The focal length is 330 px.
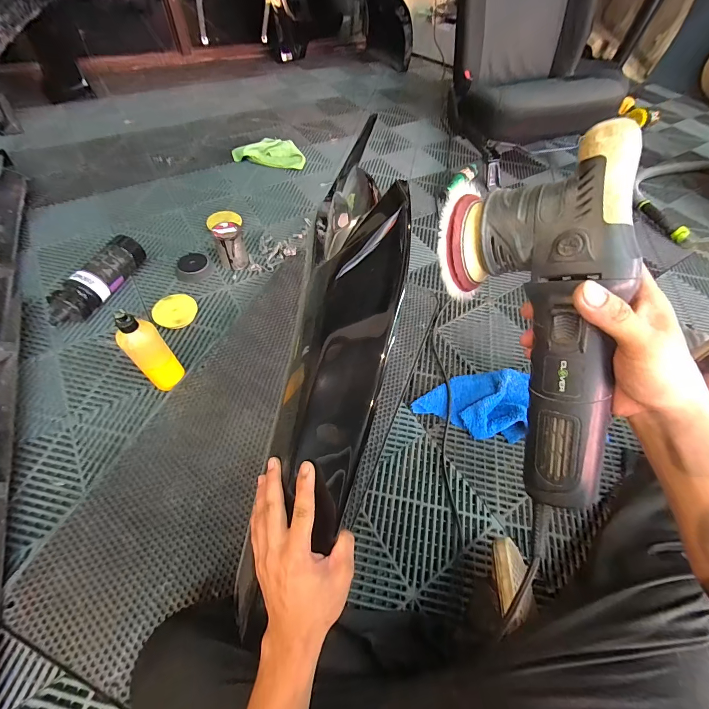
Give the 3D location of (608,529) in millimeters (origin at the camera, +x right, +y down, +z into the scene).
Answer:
(428, 295, 554)

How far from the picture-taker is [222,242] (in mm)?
831

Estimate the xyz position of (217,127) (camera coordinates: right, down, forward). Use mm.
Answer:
(-555, -917, 1331)

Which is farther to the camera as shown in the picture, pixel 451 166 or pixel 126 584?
pixel 451 166

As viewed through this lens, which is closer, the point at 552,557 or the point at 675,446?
the point at 675,446

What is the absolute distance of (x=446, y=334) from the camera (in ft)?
2.725

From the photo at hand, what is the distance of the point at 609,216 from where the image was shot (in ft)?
0.758

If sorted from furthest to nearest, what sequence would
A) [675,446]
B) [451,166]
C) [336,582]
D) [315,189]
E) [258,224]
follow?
[451,166] → [315,189] → [258,224] → [336,582] → [675,446]

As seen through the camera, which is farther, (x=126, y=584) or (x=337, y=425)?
(x=126, y=584)

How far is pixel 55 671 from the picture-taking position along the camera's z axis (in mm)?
464

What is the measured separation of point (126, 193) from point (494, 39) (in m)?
1.438

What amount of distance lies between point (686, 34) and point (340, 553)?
291.4 centimetres

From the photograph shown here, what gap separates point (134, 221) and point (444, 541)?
1179 mm

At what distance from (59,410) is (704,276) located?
1721mm

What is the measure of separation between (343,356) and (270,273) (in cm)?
65.0

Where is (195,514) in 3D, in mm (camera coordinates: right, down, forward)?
(-274, 275, 564)

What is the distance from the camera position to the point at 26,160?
1.142m

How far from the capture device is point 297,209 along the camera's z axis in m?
1.089

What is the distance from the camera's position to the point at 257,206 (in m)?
1.074

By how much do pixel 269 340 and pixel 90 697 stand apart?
2.007ft

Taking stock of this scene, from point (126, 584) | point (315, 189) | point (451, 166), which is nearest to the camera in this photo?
point (126, 584)

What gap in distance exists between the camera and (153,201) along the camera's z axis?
1058mm

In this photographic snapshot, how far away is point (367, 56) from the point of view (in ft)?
6.382
